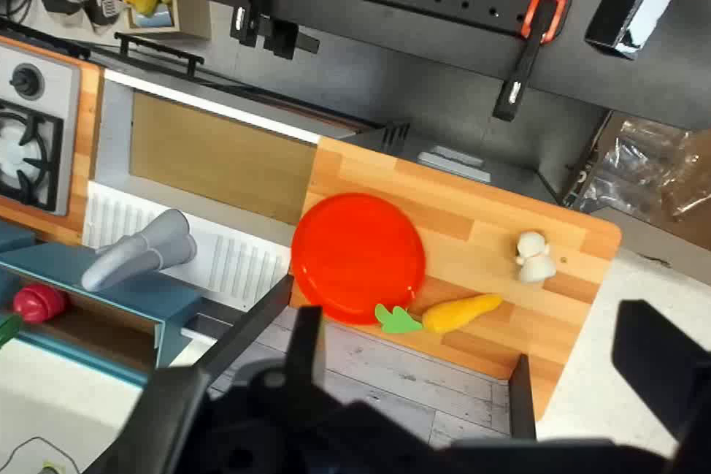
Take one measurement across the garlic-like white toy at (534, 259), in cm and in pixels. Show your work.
Physical span ≈ 6.2 cm
Edges: (531, 232), (538, 281)
Apparent span = √((538 − 531)² + (281 − 232)²) = 49 px
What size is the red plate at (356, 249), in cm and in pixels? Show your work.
Physical span ≈ 17.5 cm
Edges: (299, 287), (414, 228)
Apparent span = √((414 − 299)² + (287 − 228)²) = 129 px
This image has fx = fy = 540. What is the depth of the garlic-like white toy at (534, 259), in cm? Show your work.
Depth = focal length × physical span ÷ apparent span = 540 × 6.2 ÷ 49 = 68.3 cm
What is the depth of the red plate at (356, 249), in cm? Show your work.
Depth = focal length × physical span ÷ apparent span = 540 × 17.5 ÷ 129 = 73.3 cm
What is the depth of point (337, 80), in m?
1.198
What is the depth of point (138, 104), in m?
0.830
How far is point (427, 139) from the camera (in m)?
1.185
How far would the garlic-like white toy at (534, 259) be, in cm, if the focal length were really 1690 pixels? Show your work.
Depth = focal length × physical span ÷ apparent span = 1690 × 6.2 ÷ 49 = 213.8 cm
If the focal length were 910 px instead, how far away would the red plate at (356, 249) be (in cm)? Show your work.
Depth = focal length × physical span ÷ apparent span = 910 × 17.5 ÷ 129 = 123.4 cm
